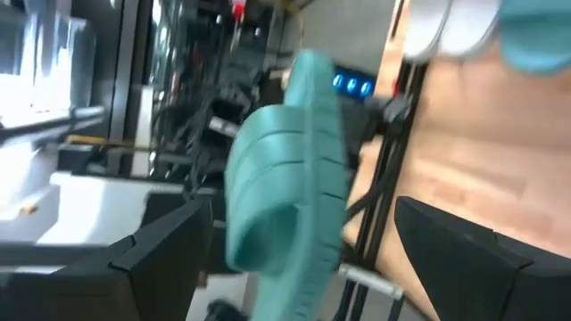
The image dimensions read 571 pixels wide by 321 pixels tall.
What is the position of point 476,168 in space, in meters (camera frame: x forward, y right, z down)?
(0.547, 0.366, 0.020)

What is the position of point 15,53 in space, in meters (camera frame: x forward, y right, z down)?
(2.292, -2.136, -0.823)

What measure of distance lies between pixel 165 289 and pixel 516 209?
57.8cm

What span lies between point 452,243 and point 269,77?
2.186 feet

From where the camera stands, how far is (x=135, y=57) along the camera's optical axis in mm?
4269

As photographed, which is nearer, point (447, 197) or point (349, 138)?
point (447, 197)

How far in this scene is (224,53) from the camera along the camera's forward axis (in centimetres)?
450.4

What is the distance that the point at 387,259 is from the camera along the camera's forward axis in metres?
0.734

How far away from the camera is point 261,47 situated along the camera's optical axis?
179.68 inches

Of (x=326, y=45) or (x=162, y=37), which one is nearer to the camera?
(x=326, y=45)

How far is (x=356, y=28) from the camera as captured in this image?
8.689 feet

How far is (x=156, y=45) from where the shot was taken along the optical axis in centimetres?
429.8

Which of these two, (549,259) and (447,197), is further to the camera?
(447,197)

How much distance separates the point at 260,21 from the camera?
442.7cm

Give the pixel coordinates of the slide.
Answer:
(285, 169)

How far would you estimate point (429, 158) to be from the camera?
657mm

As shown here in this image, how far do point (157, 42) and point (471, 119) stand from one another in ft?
15.236

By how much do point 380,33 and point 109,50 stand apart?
372.1 cm
